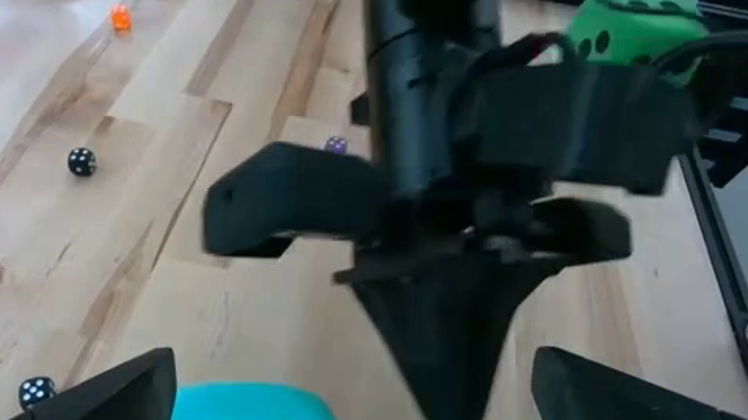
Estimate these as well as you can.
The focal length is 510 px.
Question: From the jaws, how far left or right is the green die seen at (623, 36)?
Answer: Right: 9.1in

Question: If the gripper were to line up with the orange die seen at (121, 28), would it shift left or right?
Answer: Left

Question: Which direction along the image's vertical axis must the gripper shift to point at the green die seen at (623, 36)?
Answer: Up

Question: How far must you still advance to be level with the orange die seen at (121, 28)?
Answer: Around 15.6in

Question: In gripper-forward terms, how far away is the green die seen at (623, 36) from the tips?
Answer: Around 13.2in

